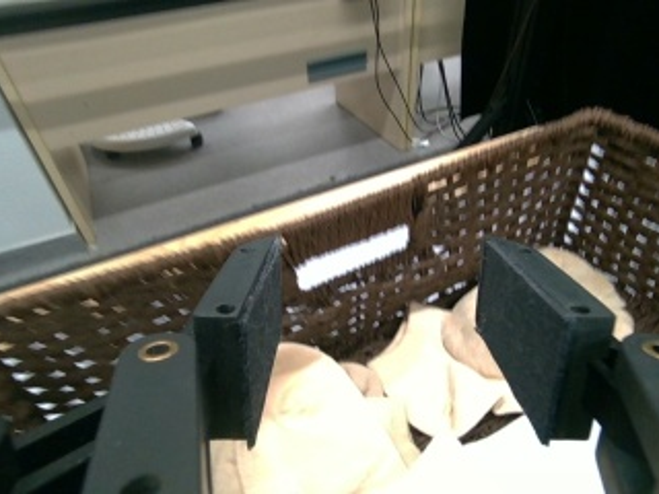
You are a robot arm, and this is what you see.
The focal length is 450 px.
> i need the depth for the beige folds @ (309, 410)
Around 24.4 cm.
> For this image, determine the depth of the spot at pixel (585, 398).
Around 7.1 cm.
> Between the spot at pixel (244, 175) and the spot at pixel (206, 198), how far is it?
Around 17.7 cm.
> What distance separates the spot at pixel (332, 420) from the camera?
Around 24.0 cm.
